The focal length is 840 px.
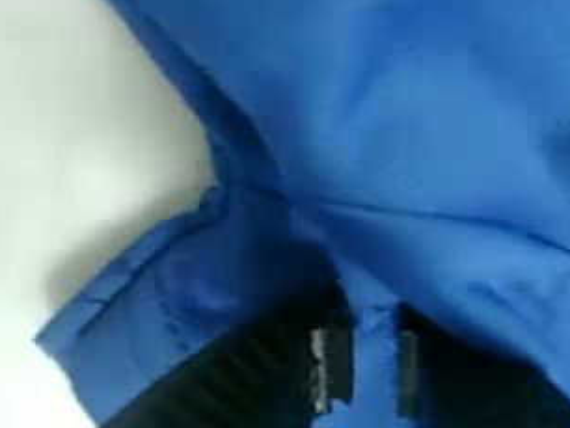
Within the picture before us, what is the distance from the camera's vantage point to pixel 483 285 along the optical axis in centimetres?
10.5

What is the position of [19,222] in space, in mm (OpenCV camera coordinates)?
(-36, 1, 123)

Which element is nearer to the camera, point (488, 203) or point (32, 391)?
point (488, 203)

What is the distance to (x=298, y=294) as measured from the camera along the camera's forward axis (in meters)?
0.121

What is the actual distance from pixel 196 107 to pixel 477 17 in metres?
0.038

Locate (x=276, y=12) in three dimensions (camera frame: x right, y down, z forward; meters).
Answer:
(-0.001, -0.023, 0.096)

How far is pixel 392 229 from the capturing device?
0.339 feet

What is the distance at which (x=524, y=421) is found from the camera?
9.4 cm

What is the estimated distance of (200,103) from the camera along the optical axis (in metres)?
0.110

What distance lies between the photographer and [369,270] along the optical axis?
0.112 m

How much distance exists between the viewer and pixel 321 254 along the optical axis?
11.6cm

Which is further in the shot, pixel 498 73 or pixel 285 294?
pixel 285 294

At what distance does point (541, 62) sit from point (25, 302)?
0.268 ft

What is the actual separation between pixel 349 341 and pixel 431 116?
0.125ft

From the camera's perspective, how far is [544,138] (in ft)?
0.327
